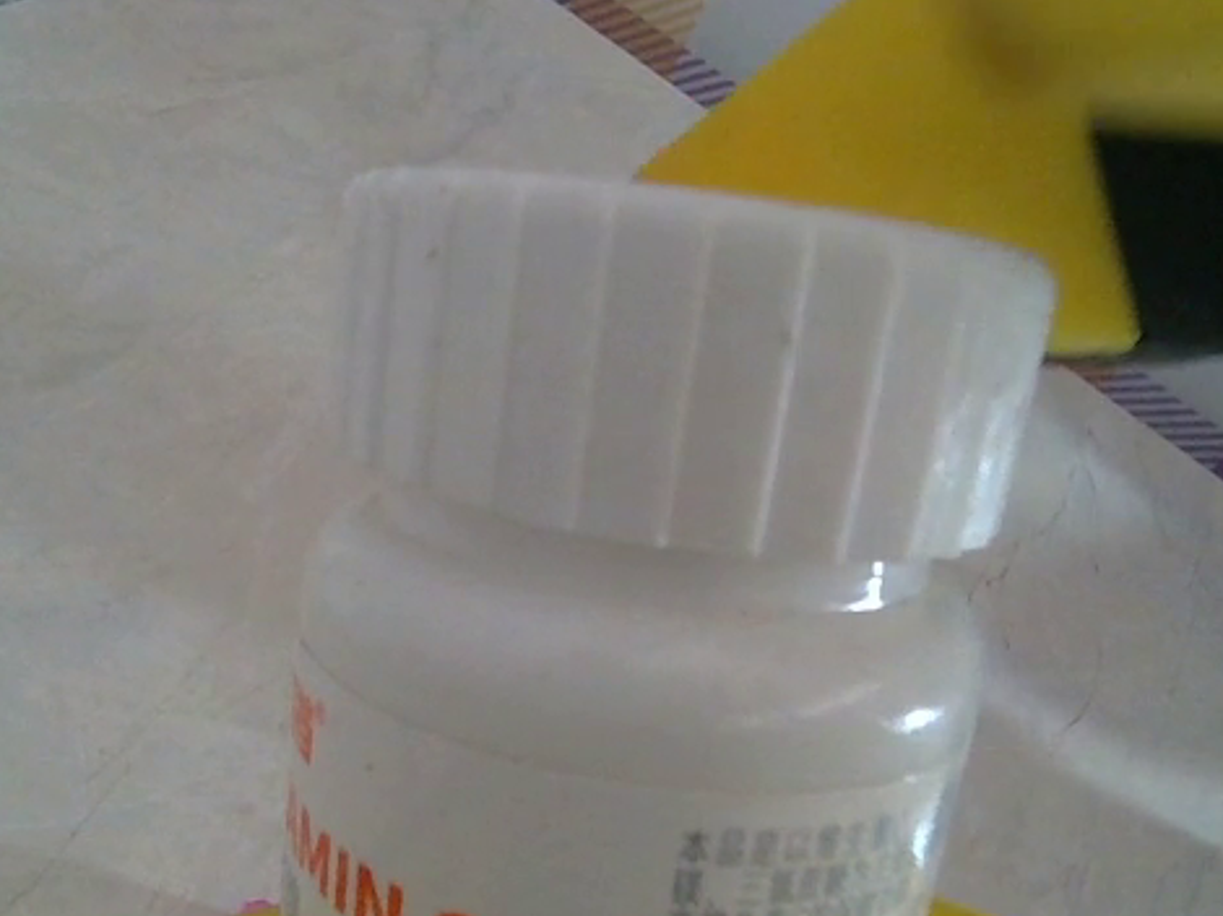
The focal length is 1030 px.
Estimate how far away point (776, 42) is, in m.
0.642
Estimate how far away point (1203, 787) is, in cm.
44.8
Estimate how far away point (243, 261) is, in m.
0.434
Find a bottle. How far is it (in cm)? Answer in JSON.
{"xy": [636, 670], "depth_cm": 5.4}
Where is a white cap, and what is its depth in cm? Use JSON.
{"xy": [625, 363], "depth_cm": 5.1}
